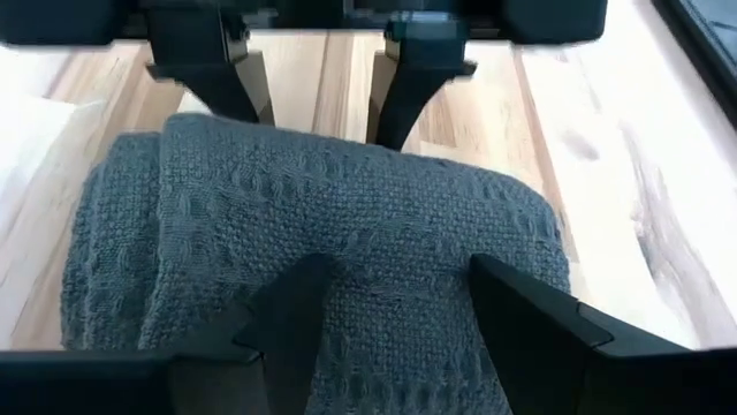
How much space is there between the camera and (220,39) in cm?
13.6

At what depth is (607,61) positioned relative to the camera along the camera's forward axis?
0.31 meters

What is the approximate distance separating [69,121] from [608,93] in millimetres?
348

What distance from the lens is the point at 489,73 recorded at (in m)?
0.26

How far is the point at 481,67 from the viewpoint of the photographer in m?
0.26

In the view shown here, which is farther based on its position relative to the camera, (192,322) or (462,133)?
(462,133)

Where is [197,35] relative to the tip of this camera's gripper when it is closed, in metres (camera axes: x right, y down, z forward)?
(-0.073, -0.081, 0.025)

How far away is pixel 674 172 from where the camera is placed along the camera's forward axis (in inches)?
10.14

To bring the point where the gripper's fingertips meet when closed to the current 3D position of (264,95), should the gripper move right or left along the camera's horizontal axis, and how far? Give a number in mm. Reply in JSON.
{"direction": "left", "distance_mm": 57}

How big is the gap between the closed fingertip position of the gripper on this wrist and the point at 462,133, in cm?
14.2

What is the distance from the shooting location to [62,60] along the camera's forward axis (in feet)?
0.61

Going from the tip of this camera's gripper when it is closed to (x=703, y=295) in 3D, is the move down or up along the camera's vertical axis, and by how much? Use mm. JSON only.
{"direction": "down", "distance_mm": 31}

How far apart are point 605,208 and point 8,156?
30.6cm

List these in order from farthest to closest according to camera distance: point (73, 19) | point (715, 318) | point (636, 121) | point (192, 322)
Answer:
point (636, 121) > point (715, 318) > point (73, 19) > point (192, 322)

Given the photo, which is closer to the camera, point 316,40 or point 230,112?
point 230,112

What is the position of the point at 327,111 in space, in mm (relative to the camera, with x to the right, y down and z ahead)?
(-24, -55, 212)

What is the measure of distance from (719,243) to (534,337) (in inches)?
9.74

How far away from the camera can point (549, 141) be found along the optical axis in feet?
0.80

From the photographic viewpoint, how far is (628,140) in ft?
0.86

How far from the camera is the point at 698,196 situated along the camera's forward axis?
0.25m

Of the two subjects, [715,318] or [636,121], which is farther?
[636,121]

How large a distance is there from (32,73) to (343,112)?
0.15 metres

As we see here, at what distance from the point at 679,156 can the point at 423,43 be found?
0.24 metres

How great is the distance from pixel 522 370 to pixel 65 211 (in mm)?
178

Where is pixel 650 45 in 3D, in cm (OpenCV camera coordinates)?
(26.0, -15.1, 34.2)

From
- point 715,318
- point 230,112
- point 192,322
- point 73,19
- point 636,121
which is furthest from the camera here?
point 636,121

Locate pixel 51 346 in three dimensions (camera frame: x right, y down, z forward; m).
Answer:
(-0.111, 0.048, 0.129)
